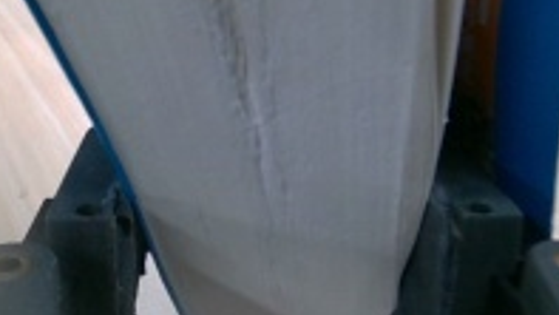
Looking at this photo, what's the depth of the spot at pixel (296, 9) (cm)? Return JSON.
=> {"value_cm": 6.9}
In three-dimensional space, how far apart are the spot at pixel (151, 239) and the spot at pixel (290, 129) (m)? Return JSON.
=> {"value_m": 0.026}
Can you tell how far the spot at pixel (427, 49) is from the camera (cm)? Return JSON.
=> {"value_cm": 7.3}
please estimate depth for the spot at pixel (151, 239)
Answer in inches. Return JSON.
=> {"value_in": 3.4}
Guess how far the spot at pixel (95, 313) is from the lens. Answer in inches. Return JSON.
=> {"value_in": 3.0}
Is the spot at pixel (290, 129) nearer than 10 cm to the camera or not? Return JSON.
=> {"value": true}
